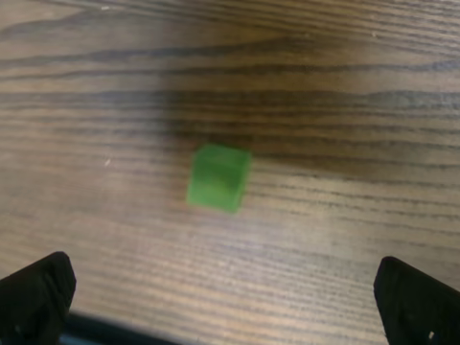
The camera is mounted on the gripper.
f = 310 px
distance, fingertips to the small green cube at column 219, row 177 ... 5.9 cm
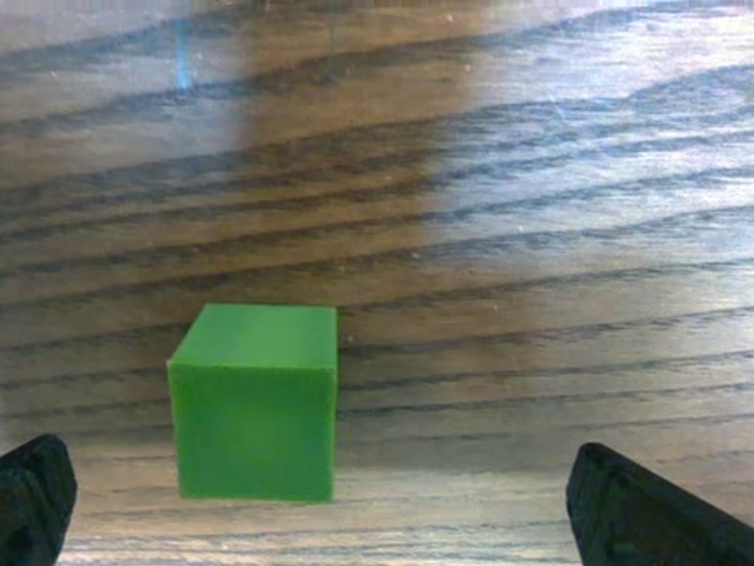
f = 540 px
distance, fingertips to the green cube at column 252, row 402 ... 2.4 cm
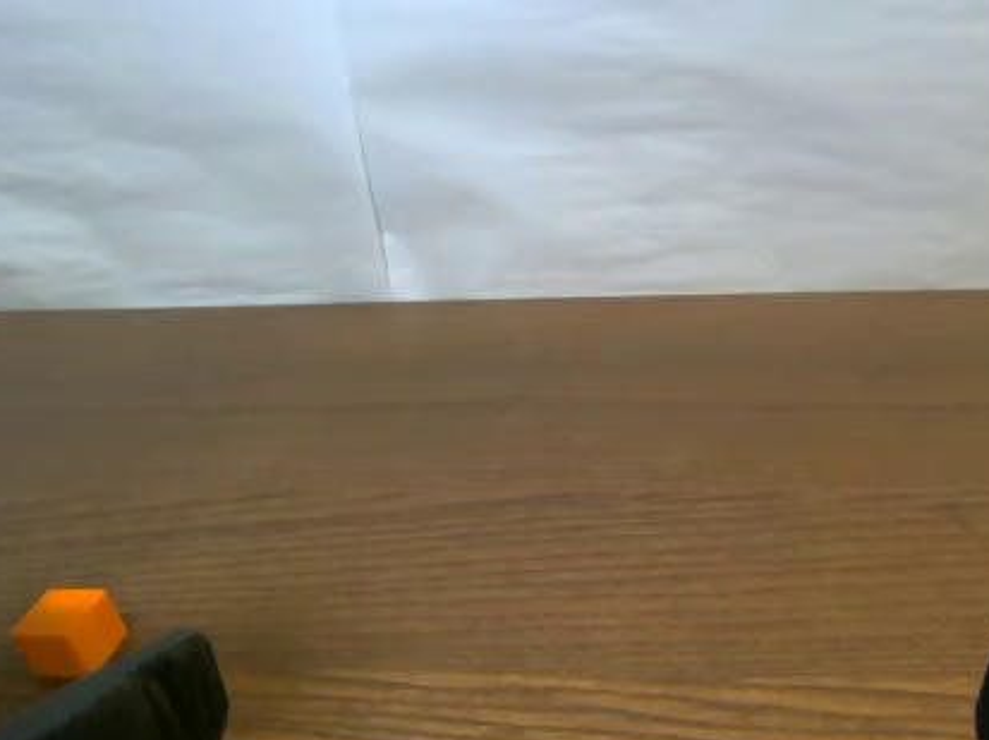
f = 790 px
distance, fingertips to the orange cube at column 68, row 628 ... 31.2 cm
